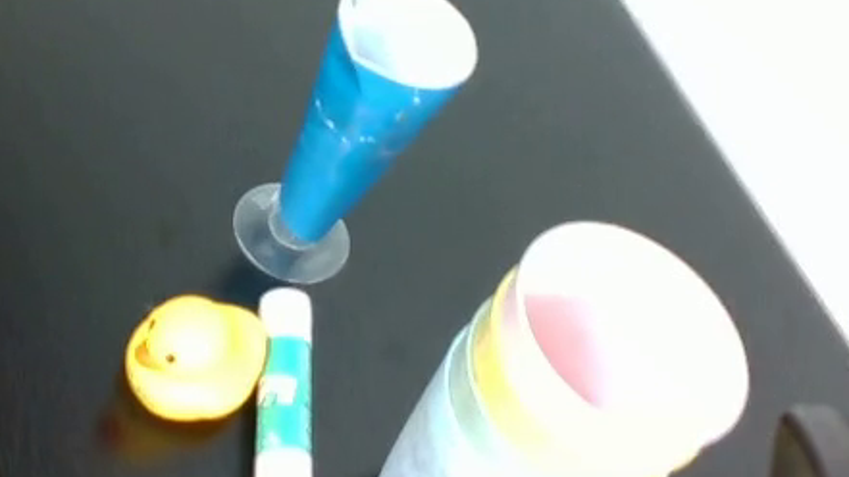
- the yellow rubber duck seen at (197, 349) est. width: 4.7 centimeters
- viewer distance to the yellow rubber duck seen at (197, 349): 42.0 centimeters
